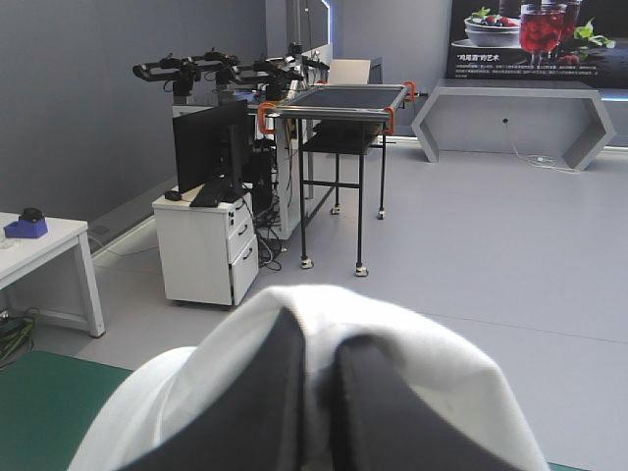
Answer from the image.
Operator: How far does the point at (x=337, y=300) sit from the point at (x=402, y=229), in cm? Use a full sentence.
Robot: The point at (x=337, y=300) lies at a distance from the point at (x=402, y=229) of about 340.9 cm.
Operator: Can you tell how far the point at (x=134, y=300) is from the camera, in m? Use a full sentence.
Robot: From where the picture was taken, the point at (x=134, y=300) is about 2.733 m away.
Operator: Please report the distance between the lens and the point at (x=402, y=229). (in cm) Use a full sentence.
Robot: In this image, the depth of the point at (x=402, y=229) is roughly 345.8 cm.
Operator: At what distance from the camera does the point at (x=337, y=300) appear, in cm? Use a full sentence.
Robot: Looking through the camera, the point at (x=337, y=300) is about 11.0 cm away.
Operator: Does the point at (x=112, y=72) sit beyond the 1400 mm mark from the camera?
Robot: yes
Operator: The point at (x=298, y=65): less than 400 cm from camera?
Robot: yes
